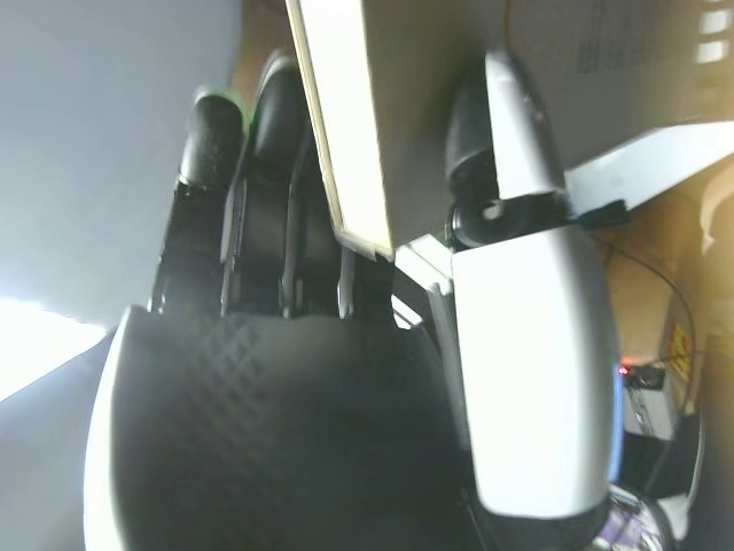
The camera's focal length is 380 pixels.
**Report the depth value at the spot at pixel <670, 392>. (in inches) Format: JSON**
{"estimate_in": 27.6}

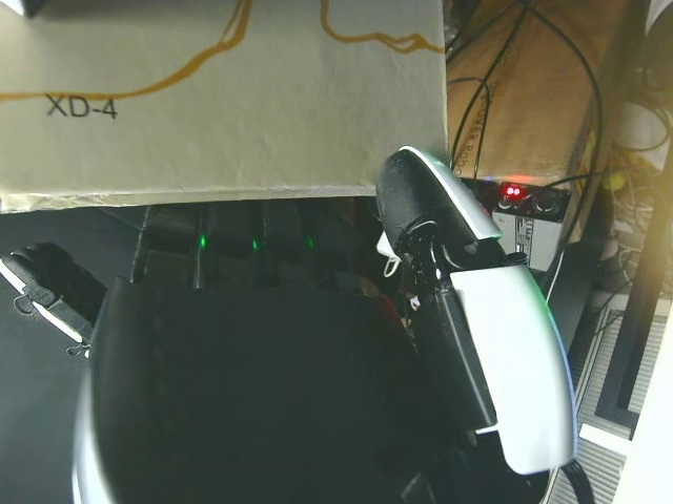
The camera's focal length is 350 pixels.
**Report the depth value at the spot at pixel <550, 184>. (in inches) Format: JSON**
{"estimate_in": 18.9}

